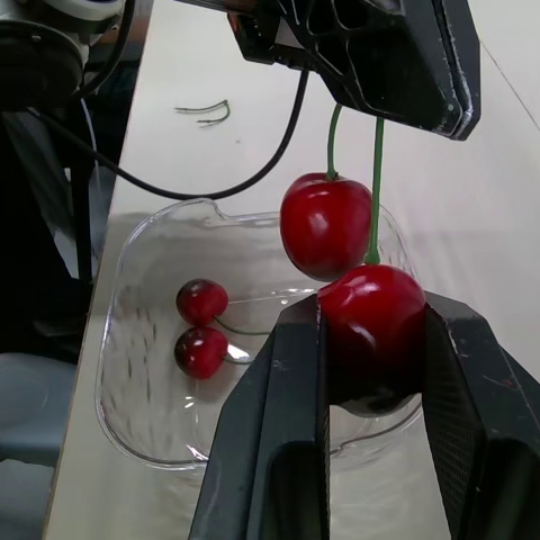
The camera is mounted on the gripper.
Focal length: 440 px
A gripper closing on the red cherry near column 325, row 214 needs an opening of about 24 mm.
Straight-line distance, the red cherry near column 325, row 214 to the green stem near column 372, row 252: 16 mm.
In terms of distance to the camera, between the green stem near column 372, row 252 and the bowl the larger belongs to the bowl.
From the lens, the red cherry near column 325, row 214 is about 112 mm away.
